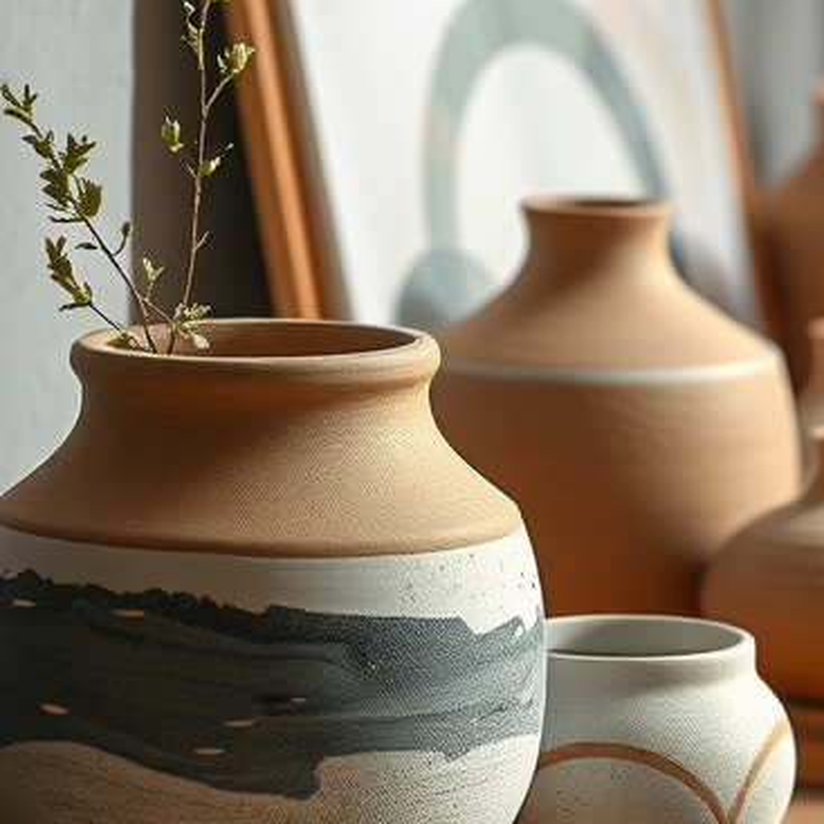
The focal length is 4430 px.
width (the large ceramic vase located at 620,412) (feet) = 0.7
